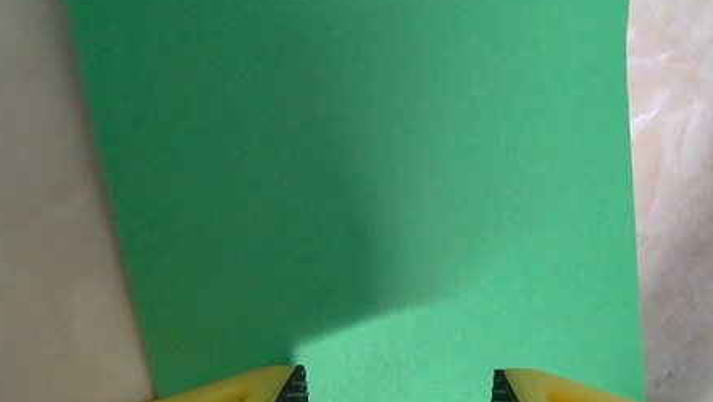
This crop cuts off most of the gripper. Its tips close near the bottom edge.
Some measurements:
Where does the green paper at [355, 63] sit laterally compared with the fingertips (centimetres)? Format: JSON Positive means left.
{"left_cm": 0.6}
How far is it, along the gripper's heading, from the fingertips to the green paper (centimetres)? Format: JSON
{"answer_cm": 1.1}
gripper cam: up or down to line up with the green paper? Format: JSON
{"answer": "up"}
